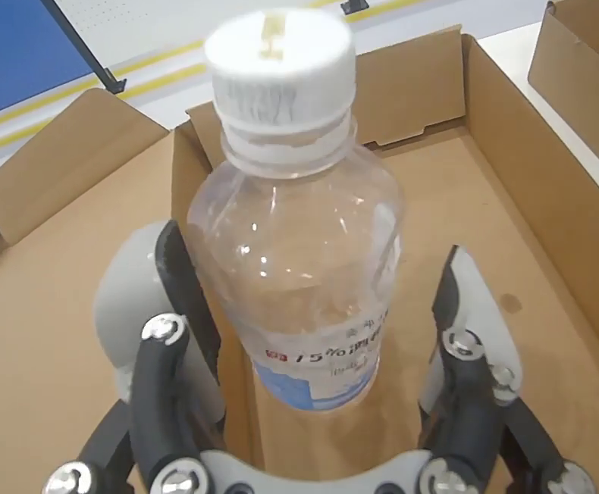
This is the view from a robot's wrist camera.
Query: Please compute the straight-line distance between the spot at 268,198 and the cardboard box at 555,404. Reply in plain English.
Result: Around 18.8 cm.
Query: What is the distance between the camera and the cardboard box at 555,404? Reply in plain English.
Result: Around 17.7 cm.
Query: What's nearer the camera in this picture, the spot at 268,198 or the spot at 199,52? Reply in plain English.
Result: The nearer one is the spot at 268,198.
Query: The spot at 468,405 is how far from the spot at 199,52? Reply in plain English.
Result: Roughly 235.9 cm in a straight line.
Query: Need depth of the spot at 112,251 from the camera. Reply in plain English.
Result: 23.7 cm from the camera.
